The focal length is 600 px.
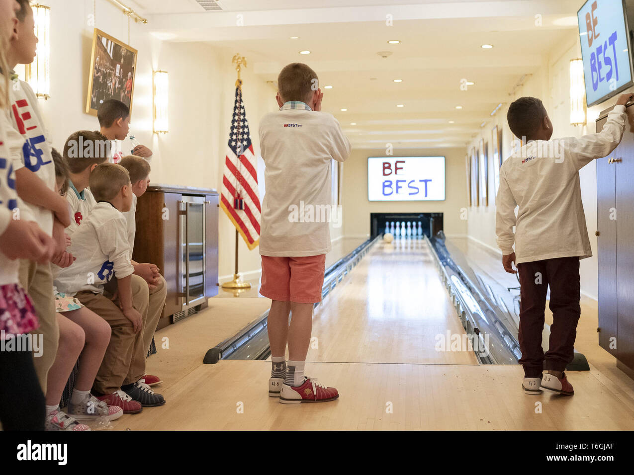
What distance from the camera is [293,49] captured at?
7.16m

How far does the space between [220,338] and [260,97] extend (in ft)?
18.3

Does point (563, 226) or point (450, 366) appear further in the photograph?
point (450, 366)

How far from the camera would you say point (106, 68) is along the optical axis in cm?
460

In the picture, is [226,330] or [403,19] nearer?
[226,330]

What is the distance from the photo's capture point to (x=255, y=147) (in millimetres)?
8412

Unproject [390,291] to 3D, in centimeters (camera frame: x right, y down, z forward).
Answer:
(76, 56, 615)

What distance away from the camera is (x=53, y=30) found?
3.99 meters

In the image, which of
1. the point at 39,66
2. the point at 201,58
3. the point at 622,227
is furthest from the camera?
the point at 201,58

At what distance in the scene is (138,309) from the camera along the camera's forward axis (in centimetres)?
239

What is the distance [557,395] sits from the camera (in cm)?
242

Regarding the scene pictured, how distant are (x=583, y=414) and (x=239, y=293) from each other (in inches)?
166

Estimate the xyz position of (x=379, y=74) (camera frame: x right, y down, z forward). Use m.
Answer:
(0.89, -2.33, 8.50)

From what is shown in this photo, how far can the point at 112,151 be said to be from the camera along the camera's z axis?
3395 mm

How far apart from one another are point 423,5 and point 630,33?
267 cm

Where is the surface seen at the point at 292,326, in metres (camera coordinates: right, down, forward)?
(-0.10, 0.35, 2.37)

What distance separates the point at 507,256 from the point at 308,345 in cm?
92

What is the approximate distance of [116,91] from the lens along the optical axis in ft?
15.7

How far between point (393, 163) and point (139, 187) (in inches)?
714

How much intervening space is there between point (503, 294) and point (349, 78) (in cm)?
428

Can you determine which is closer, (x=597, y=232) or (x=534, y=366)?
(x=534, y=366)

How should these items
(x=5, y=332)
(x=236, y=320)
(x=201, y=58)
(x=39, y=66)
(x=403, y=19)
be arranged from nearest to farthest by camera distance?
(x=5, y=332)
(x=39, y=66)
(x=236, y=320)
(x=403, y=19)
(x=201, y=58)

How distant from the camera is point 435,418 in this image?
7.12ft
